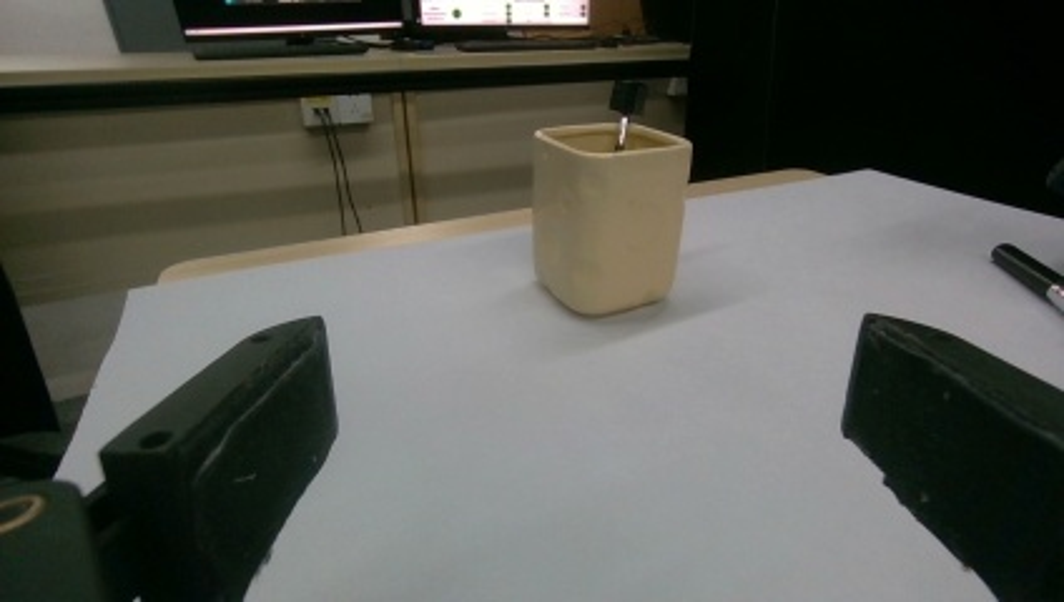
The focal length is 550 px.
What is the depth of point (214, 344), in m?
0.335
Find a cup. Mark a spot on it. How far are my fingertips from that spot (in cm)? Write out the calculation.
Where the fingertips would meet: at (579, 337), depth ≈ 11.4 cm
Cup: at (608, 219), depth ≈ 32.2 cm
Ahead = object depth - fingertip depth = 32.2 - 11.4 = 20.8 cm
Right of the fingertips ≈ 3.5 cm
Down from the fingertips ≈ -5.6 cm
Straight-line distance = √(ahead² + right² + down²) = √(20.8² + 3.5² + (-5.6)²) = 21.8 cm
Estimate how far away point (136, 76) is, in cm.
90.8
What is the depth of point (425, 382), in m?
0.300
